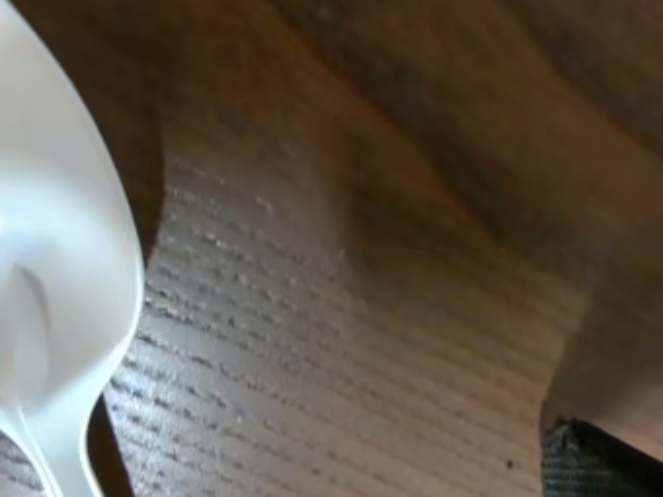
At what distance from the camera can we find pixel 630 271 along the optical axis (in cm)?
9.6

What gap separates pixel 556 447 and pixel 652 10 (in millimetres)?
60

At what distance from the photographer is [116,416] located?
0.299ft

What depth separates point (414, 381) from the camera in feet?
0.321

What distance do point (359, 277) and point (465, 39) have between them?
3.3cm

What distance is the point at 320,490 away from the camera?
0.343ft

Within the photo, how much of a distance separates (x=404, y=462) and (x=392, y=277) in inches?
1.35

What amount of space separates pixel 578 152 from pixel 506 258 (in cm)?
1.6

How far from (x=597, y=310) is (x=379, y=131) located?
4.4 centimetres

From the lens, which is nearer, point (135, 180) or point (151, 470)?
point (135, 180)

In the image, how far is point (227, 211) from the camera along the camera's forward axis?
8.1 cm

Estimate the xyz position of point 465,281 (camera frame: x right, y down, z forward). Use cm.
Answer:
(1.8, 0.5, 9.2)

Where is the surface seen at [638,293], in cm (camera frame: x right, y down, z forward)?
(4.3, 0.6, 9.7)

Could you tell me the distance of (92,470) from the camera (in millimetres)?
95

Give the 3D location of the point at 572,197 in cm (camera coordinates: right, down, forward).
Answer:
(3.1, -0.7, 8.9)

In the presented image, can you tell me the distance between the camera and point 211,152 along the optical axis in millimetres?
77

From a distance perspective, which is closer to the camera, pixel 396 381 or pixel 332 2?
pixel 332 2

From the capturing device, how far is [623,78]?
8.2cm

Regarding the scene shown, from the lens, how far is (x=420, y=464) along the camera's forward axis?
0.347 ft

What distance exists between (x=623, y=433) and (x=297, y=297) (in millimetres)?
60
